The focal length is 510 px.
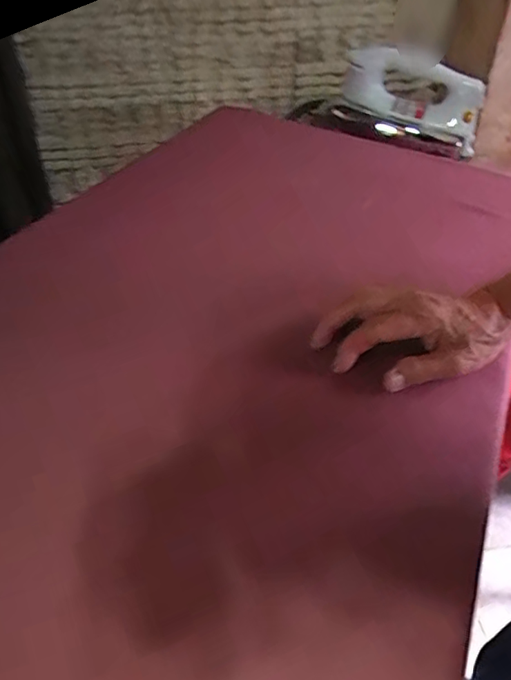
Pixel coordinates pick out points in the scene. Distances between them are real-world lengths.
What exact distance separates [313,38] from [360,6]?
0.322 ft

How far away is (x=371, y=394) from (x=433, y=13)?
2.693 feet

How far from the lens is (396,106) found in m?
0.765

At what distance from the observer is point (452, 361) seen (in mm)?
382

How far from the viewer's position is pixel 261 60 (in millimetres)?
891

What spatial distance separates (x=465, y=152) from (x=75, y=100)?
61.0 centimetres

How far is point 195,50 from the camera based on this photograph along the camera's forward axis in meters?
0.825

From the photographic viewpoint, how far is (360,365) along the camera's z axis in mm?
386

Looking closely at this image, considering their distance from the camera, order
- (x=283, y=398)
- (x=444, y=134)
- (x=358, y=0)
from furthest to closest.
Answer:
(x=358, y=0) → (x=444, y=134) → (x=283, y=398)

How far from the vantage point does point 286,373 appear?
38.2 centimetres

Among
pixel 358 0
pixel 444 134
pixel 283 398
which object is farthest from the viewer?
pixel 358 0

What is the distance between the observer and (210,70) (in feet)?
2.934

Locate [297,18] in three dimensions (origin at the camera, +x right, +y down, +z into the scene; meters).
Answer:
(0.072, -0.551, 0.873)

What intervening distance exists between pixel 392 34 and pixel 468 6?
119 mm

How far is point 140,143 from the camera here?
3.091ft

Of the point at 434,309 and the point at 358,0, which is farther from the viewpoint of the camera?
the point at 358,0

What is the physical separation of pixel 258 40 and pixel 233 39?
0.072 m

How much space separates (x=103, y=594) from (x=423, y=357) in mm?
266

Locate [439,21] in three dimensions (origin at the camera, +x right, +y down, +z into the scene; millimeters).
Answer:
(324, -562, 897)

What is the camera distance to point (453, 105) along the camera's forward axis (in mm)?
753

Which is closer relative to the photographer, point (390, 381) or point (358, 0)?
point (390, 381)

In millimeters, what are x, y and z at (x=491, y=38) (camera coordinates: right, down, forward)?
(351, -448, 757)

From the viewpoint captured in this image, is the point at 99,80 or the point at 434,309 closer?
the point at 434,309
